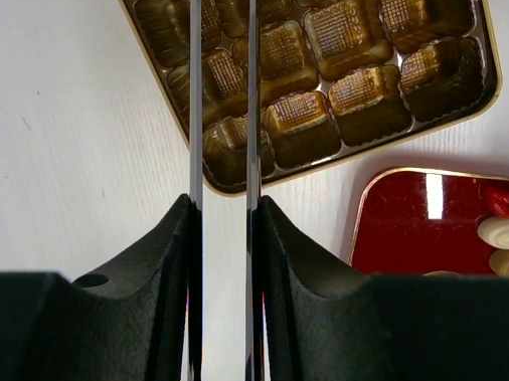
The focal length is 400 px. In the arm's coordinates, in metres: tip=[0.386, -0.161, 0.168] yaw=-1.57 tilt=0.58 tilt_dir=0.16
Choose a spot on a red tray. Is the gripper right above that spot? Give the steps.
Red tray: at (419, 215)
Where the gripper would land: (247, 124)
Gap right in the image ≈ 0.133 m
Gap up in the image ≈ -0.072 m
Image right, in the arm's axes = (cos(yaw), sin(yaw)) = (cos(-1.57), sin(-1.57)) = (0.001, -1.000)
Image up, in the arm's axes = (-sin(yaw), cos(yaw)) = (1.000, 0.001)
Move = gap right · image right + gap up · image up = 0.133 · (0.001, -1.000) + (-0.072) · (1.000, 0.001) = (-0.072, -0.133) m
Goal = tip + move = (0.386, -0.161) + (-0.072, -0.133) = (0.314, -0.294) m
Distance to move = √((-0.072)² + (-0.133)²) = 0.151 m
Lined up (within 0.02 m)? 0.151 ≥ 0.02, so no
